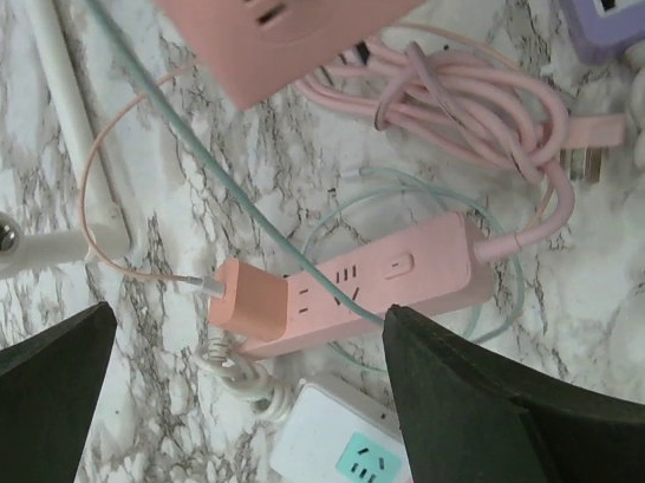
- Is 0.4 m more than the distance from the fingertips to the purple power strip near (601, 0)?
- yes
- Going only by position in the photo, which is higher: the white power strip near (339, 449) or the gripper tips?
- The gripper tips are higher in the photo.
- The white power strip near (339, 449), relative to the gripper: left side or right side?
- Looks like right.
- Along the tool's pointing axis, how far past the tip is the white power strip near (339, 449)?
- About 0.8 in.
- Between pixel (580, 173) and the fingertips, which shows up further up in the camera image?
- Pixel (580, 173) is further up in the camera image.
